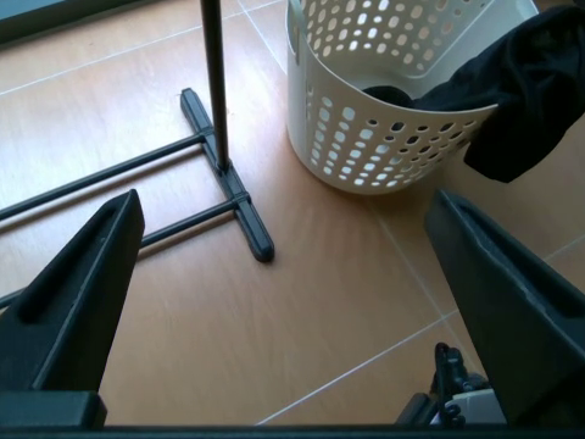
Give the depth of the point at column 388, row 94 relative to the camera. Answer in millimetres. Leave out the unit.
827
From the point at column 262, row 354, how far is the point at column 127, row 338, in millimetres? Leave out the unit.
219
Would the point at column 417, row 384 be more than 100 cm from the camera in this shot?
no
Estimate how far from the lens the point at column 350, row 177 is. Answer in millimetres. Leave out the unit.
684
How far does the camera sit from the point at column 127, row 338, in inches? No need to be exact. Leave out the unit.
24
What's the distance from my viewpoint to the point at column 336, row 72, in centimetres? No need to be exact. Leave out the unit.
82
